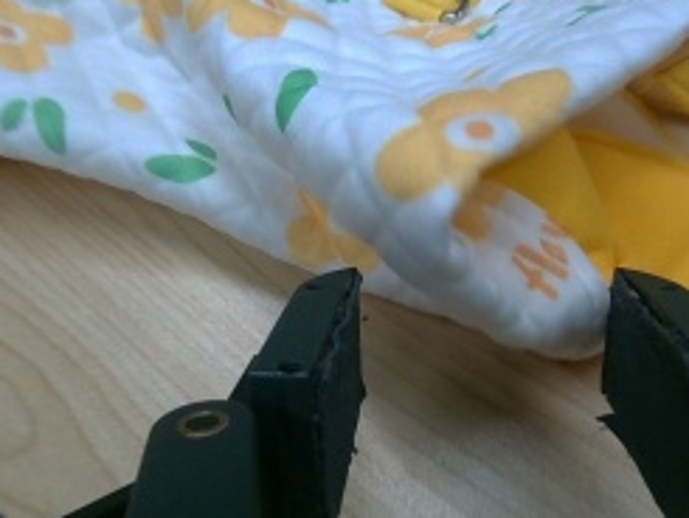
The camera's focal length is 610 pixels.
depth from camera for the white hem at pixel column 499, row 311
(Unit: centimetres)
That's 9.2 centimetres.
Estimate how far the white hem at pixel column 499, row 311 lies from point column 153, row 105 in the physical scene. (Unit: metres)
Around 0.088 metres, point to point.
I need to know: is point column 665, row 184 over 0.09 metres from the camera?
Yes.
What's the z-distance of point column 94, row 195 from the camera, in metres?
Its depth is about 0.165 metres.
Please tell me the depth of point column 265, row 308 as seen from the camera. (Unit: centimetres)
The camera is 14.2 centimetres from point column 265, row 308.
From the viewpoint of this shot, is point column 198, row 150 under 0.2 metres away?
Yes.
